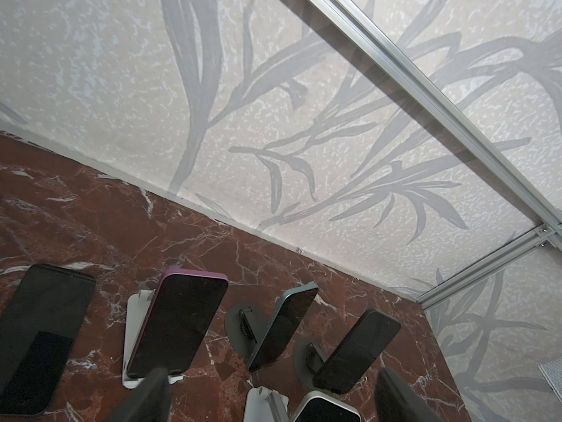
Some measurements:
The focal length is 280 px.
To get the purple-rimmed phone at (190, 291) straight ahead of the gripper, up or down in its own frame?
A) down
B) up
A)
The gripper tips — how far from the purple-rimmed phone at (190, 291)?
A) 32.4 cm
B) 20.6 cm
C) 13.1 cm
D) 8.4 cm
B)
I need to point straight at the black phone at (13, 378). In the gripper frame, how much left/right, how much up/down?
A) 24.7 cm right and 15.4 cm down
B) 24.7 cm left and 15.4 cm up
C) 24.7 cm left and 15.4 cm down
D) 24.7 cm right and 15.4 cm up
C)
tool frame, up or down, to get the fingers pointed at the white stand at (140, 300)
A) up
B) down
B)
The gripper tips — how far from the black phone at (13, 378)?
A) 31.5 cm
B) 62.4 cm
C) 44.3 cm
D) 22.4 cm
A)
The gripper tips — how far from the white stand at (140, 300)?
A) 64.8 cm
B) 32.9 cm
B)
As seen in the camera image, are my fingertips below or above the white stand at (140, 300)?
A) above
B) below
B)
